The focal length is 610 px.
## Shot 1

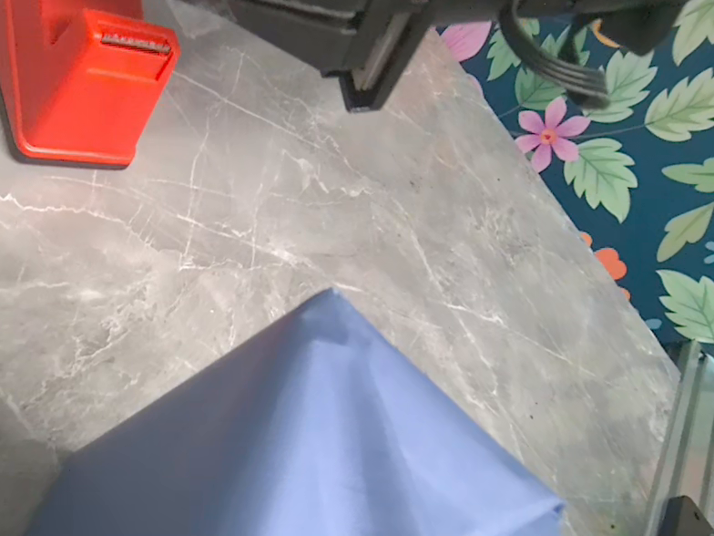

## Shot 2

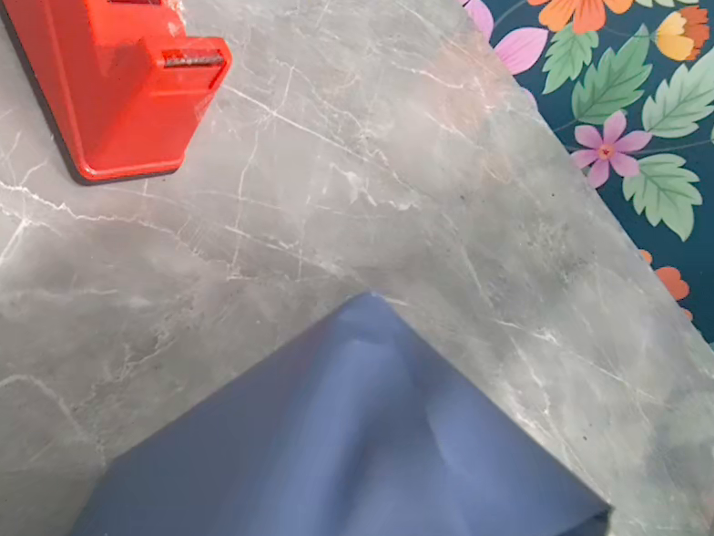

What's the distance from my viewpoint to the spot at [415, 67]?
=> 0.542 meters.
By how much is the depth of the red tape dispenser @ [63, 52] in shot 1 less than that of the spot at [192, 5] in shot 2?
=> 0.157 meters.
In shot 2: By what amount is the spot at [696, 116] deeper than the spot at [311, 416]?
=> 0.566 meters.
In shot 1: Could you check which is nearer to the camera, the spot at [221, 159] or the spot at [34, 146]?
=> The spot at [34, 146].
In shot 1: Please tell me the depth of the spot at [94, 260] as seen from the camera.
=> 0.254 meters.
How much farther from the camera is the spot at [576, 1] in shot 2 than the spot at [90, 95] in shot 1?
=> 0.455 meters.
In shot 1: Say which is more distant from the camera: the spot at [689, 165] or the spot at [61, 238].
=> The spot at [689, 165].
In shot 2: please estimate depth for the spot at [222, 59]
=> 0.261 meters.
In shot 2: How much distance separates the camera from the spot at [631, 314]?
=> 0.597 meters.
